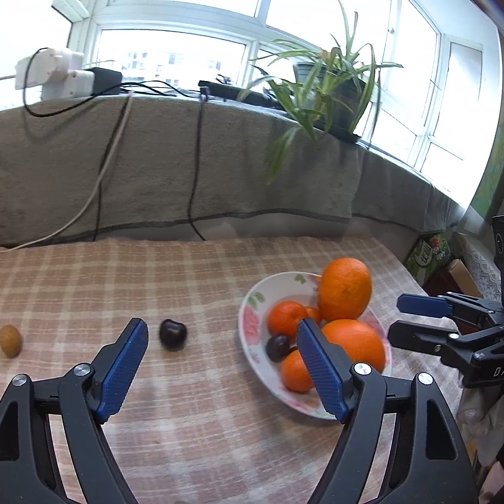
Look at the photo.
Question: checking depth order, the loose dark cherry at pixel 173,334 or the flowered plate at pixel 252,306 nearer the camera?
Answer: It looks like the loose dark cherry is nearer.

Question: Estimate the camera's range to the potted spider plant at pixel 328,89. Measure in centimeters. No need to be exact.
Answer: It's 20 centimeters away.

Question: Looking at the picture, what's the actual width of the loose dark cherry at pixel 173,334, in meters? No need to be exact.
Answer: About 0.03 meters across.

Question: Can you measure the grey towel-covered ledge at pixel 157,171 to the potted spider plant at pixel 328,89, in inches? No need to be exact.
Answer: Approximately 9 inches.

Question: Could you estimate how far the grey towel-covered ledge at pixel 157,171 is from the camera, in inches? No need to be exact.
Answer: Its depth is about 12 inches.

